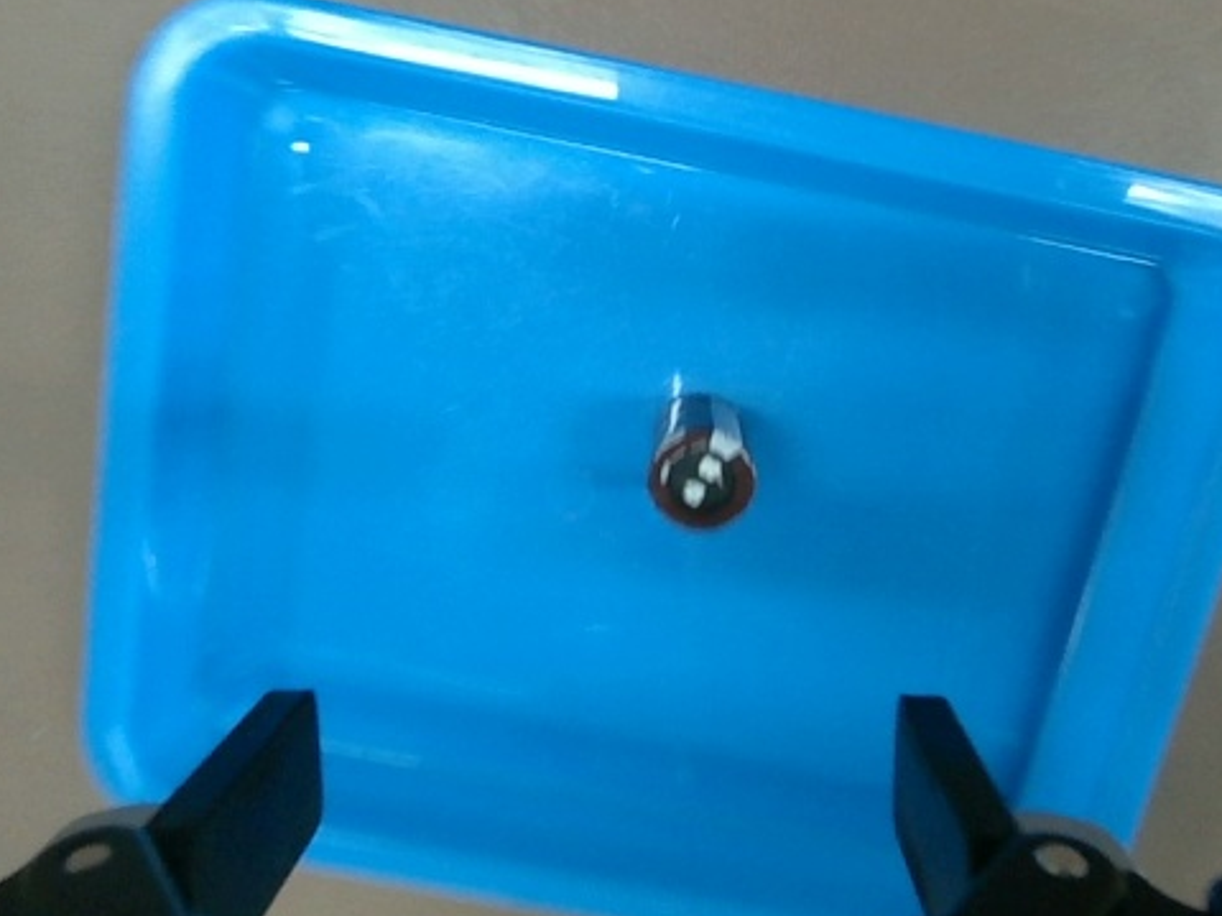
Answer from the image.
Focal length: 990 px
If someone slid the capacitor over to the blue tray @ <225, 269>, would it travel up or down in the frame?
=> up
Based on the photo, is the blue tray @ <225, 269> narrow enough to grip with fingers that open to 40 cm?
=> yes
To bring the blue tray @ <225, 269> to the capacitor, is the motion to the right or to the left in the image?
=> right
